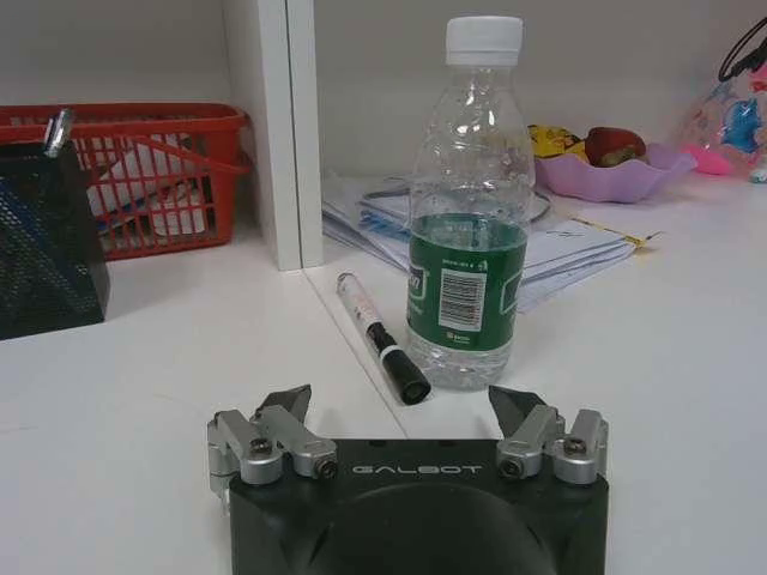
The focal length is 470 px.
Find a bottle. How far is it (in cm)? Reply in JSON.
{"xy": [475, 170], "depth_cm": 20.2}
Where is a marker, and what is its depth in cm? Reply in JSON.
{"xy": [405, 376], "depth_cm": 23.8}
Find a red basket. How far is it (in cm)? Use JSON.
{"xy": [161, 164], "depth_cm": 37.5}
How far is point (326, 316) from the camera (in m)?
0.320
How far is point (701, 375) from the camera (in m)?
0.267
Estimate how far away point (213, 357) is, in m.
0.275
